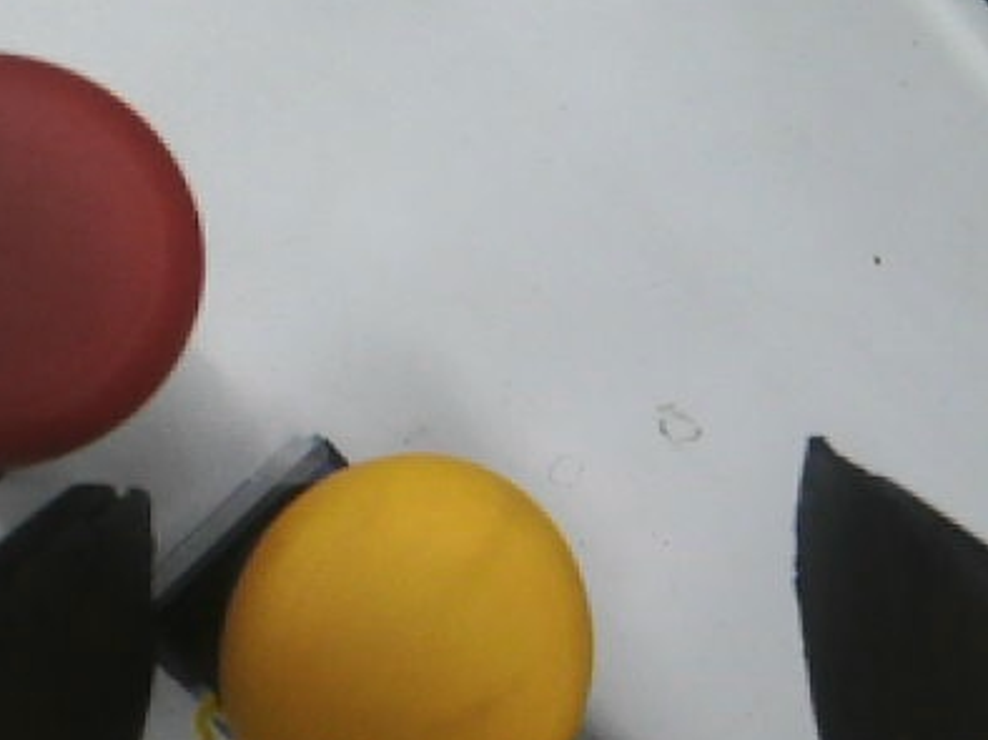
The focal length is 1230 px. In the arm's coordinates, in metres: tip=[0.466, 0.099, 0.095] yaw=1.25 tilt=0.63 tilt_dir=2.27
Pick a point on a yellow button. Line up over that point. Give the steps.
Yellow button: pixel (407, 645)
Where the gripper would land: (441, 623)
Error right in the image: about -0.003 m
Error up in the image: about -0.002 m
Image right, in the arm's axes = (cos(yaw), sin(yaw)) = (cos(1.25), sin(1.25)) = (0.315, 0.949)
Image up, in the arm's axes = (-sin(yaw), cos(yaw)) = (-0.949, 0.315)
Move = error right * image right + error up * image up = -0.003 * (0.315, 0.949) + (-0.002) * (-0.949, 0.315) = (0.001, -0.003) m
Target = tip + move = (0.466, 0.099) + (0.001, -0.003) = (0.467, 0.096) m
Distance to move = sqrt(0.001^2 + (-0.003)^2) = 0.003 m
Lined up before the move (within 0.02 m)? 0.003 < 0.02, so yes
